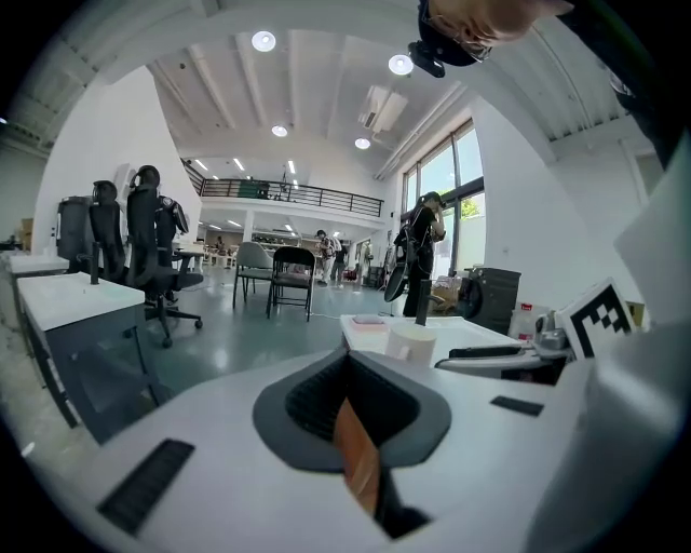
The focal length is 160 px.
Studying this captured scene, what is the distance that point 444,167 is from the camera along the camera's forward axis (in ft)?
11.286

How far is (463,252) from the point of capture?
2.923 meters

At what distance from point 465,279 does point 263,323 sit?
7.780 ft

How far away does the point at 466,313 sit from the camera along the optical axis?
164.5cm

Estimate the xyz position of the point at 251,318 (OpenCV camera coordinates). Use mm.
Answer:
(-958, 455, 1508)

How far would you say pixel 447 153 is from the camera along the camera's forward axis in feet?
10.811

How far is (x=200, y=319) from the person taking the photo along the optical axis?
1048 mm

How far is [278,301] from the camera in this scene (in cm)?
217.2

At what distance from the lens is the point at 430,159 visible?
12.979ft

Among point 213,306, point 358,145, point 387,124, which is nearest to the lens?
point 213,306

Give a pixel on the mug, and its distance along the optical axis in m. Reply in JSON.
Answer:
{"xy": [409, 344], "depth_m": 0.231}

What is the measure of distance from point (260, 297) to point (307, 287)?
1062 mm

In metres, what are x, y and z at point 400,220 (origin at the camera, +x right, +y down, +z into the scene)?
(1.939, -1.855, 5.374)

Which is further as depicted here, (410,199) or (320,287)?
(410,199)

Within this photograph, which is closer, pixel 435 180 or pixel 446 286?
pixel 446 286

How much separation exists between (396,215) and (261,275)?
16.382 ft

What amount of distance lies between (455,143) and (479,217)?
215.4 cm

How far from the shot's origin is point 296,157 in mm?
5311
